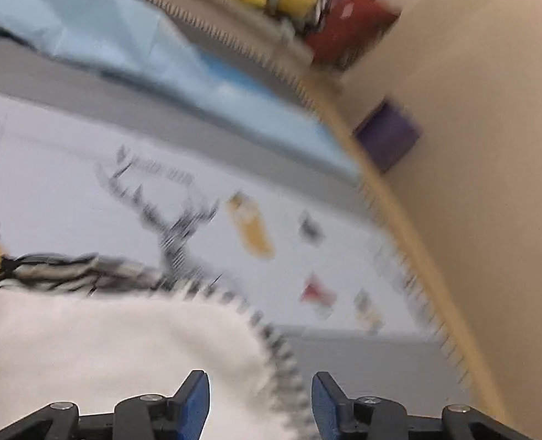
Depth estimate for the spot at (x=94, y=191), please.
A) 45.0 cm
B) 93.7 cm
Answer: A)
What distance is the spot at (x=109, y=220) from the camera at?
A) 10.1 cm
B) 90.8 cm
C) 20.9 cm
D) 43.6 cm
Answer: D)
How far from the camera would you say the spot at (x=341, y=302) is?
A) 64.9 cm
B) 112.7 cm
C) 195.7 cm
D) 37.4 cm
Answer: A)
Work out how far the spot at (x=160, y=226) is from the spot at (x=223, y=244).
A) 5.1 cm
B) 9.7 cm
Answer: B)
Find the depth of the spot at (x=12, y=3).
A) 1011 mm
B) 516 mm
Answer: B)
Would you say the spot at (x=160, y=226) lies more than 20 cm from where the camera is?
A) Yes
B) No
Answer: A)
